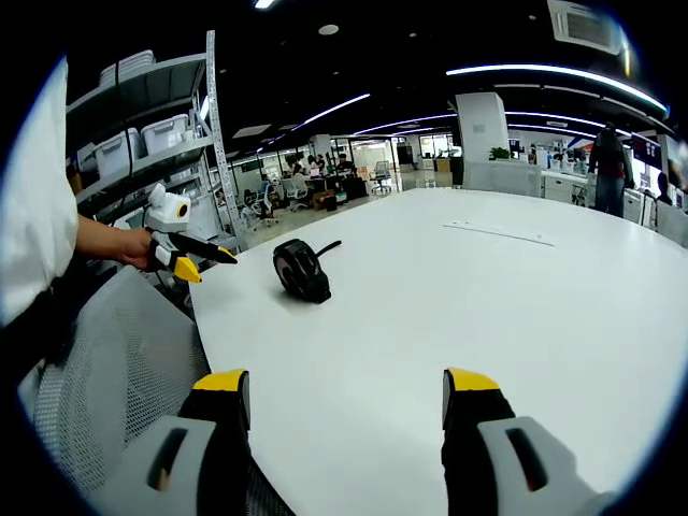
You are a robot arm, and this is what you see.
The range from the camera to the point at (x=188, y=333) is 29.7 centimetres.
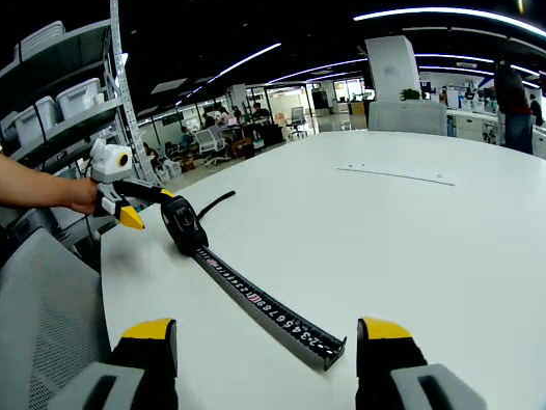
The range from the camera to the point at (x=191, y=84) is 514.7 centimetres.
